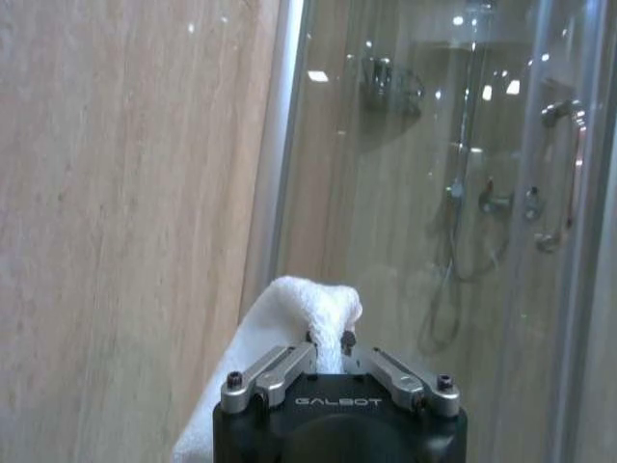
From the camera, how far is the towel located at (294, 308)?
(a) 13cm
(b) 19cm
b
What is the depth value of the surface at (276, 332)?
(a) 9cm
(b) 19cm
b
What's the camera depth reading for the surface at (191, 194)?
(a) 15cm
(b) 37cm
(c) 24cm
b
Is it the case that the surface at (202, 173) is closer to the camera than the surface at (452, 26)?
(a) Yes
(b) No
a
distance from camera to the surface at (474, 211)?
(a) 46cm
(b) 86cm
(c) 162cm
a
